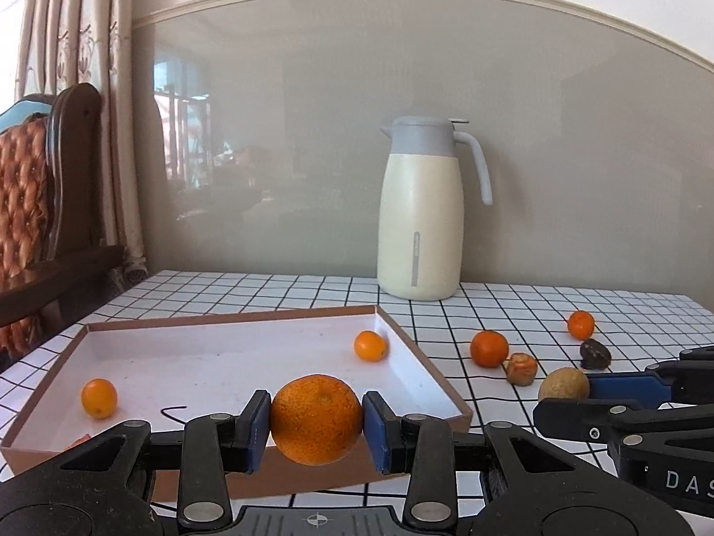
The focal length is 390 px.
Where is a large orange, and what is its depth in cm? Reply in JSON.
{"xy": [316, 417], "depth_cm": 13.5}
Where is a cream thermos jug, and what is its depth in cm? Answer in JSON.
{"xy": [422, 206], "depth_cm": 52.1}
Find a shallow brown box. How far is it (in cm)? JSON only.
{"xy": [175, 370], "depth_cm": 37.9}
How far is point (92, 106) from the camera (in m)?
0.593
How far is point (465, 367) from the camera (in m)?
0.389
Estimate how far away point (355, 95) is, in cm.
60.7
